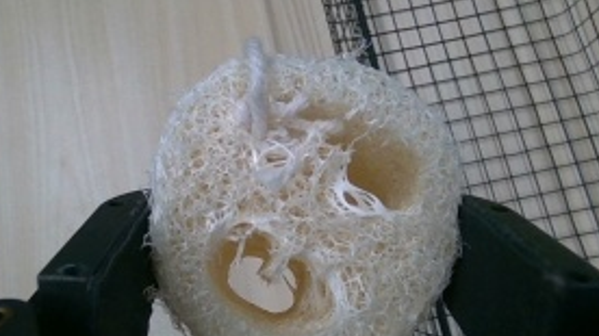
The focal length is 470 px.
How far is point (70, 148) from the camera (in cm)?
28.6
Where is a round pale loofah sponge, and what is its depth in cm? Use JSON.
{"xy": [302, 233], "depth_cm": 7.1}
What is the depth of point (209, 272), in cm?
7.2
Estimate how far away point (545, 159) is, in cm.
27.1
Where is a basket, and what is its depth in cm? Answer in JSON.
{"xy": [537, 24], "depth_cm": 28.9}
